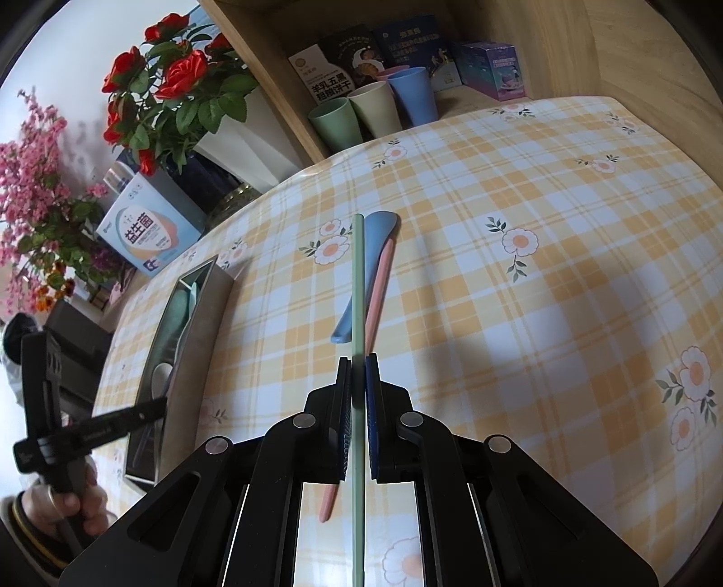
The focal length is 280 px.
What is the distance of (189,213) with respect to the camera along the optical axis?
1.825 feet

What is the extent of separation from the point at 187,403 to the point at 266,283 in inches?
6.11

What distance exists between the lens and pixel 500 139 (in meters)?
0.271

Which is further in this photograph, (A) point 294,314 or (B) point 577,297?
(A) point 294,314

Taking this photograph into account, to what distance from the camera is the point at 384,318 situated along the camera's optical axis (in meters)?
0.205

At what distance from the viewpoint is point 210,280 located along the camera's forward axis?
11.50 inches

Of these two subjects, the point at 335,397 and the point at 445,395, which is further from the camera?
the point at 445,395

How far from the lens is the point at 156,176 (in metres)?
0.468

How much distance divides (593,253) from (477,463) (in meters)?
0.187

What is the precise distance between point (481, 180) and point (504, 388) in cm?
20.5

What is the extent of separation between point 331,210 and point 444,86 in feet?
1.638

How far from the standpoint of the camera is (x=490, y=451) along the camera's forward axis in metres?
0.061

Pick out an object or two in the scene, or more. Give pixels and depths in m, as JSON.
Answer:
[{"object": "green chopstick", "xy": [358, 280], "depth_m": 0.146}, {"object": "blue spoon", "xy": [377, 235], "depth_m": 0.238}]

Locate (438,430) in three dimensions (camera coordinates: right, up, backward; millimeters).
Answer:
(24, -38, -73)

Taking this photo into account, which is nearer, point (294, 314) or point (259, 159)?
point (294, 314)

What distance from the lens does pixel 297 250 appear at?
1.002 feet

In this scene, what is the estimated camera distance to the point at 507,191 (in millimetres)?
222

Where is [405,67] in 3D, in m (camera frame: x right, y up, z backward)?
(0.092, 0.443, -0.388)
